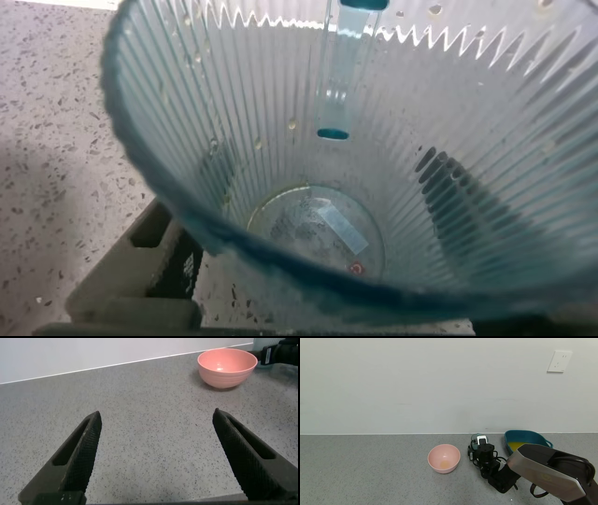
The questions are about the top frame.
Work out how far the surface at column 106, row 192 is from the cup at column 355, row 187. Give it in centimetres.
Straight line: 12.4 cm.

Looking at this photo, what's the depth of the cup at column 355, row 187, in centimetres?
15.7 cm from the camera.

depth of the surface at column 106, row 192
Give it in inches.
5.8 in, roughly.

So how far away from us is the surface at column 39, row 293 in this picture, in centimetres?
Maybe 12.2 cm.

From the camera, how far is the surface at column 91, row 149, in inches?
Somewhere near 6.4 in.

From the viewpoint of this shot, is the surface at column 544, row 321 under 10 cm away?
yes

